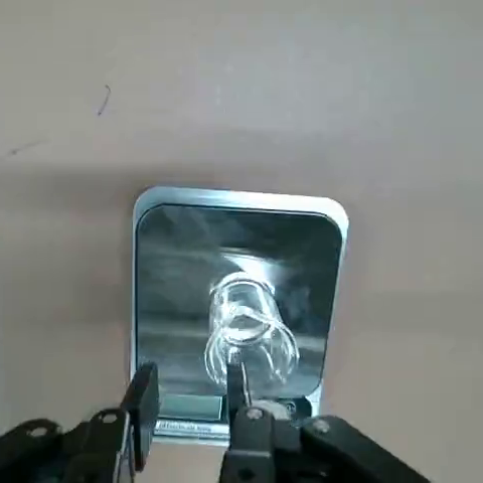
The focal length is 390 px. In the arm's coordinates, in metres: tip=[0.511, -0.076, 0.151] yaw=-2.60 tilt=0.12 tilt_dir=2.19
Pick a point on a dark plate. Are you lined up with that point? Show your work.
Dark plate: at (174, 262)
Going straight down, the gripper lands at: (202, 281)
Error right in the image ~ -0.018 m
Error up in the image ~ 0.015 m
Image right, in the arm's axes = (cos(yaw), sin(yaw)) = (cos(-2.60), sin(-2.60)) = (-0.857, -0.516)
Image up, in the arm's axes = (-sin(yaw), cos(yaw)) = (0.516, -0.857)
Move = error right * image right + error up * image up = -0.018 * (-0.857, -0.516) + 0.015 * (0.516, -0.857) = (0.023, -0.004) m
Goal = tip + move = (0.511, -0.076) + (0.023, -0.004) = (0.534, -0.080) m
Length of the move = sqrt(0.023**2 + (-0.004)**2) = 0.023 m
Lined up (within 0.02 m)? 0.023 >= 0.02, so no
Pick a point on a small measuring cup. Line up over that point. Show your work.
Small measuring cup: at (251, 337)
Going straight down, the gripper lands at: (202, 281)
Error right in the image ~ 0.034 m
Error up in the image ~ -0.037 m
Image right, in the arm's axes = (cos(yaw), sin(yaw)) = (cos(-2.60), sin(-2.60)) = (-0.857, -0.516)
Image up, in the arm's axes = (-sin(yaw), cos(yaw)) = (0.516, -0.857)
Move = error right * image right + error up * image up = 0.034 * (-0.857, -0.516) + (-0.037) * (0.516, -0.857) = (-0.048, 0.014) m
Goal = tip + move = (0.511, -0.076) + (-0.048, 0.014) = (0.463, -0.062) m
Length of the move = sqrt((-0.048)**2 + 0.014**2) = 0.050 m
Lined up already (within 0.02 m)? 0.050 >= 0.02, so no
